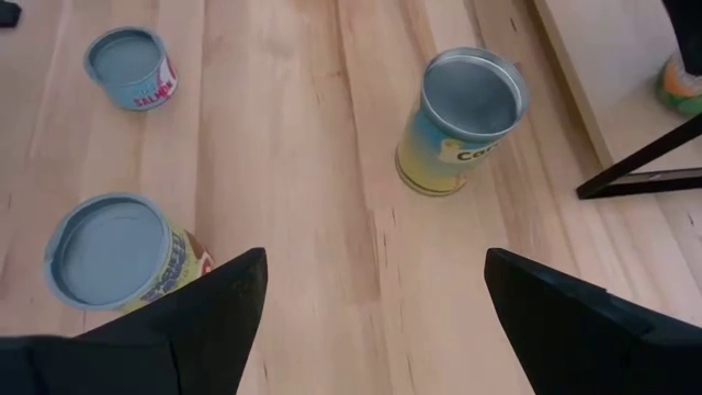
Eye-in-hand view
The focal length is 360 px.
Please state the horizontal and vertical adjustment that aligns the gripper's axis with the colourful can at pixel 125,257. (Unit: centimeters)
13.3 cm left, then 4.1 cm down

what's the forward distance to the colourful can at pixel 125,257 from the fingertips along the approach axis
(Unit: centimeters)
7.4 cm

